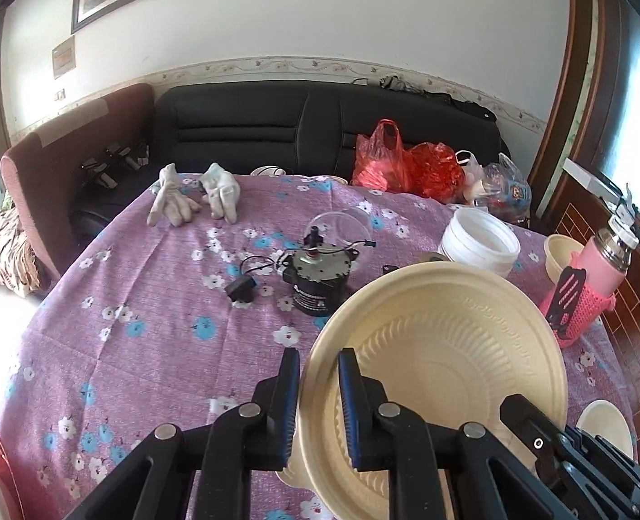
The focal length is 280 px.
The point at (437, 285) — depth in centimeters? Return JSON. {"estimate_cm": 13.6}
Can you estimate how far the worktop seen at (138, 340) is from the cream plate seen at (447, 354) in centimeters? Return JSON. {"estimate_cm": 28.3}
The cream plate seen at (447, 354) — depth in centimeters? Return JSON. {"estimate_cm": 14.5}
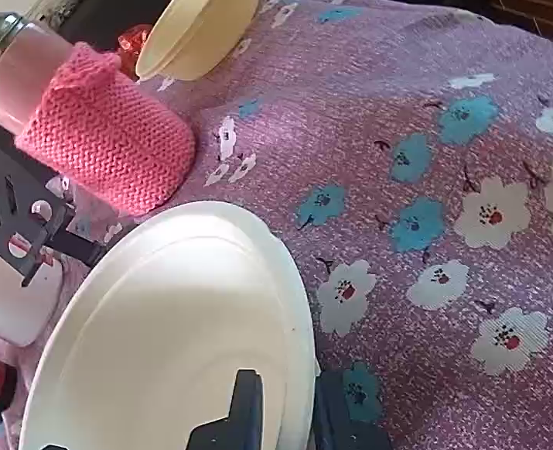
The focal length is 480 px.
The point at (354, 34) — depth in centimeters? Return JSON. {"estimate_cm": 24.8}
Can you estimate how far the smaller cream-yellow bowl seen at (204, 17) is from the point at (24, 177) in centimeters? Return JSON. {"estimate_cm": 18.0}
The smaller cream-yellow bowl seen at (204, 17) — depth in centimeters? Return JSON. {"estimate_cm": 34.2}
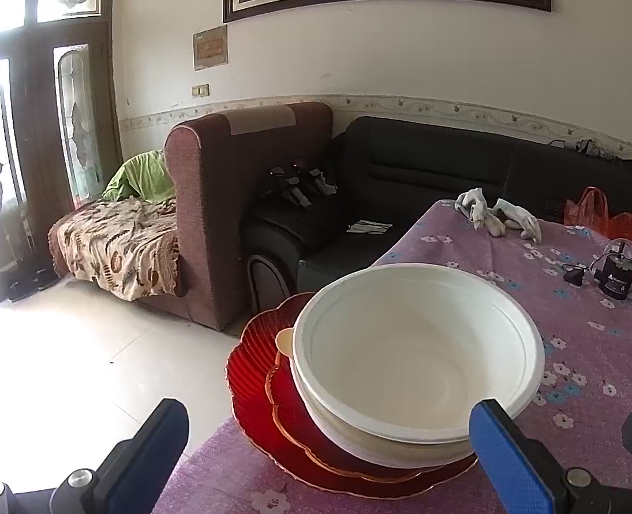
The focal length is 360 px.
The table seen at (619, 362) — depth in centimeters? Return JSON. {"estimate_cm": 29.3}
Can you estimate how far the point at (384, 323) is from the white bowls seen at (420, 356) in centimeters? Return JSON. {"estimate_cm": 3.7}
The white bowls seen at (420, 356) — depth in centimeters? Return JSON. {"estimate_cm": 24.6}
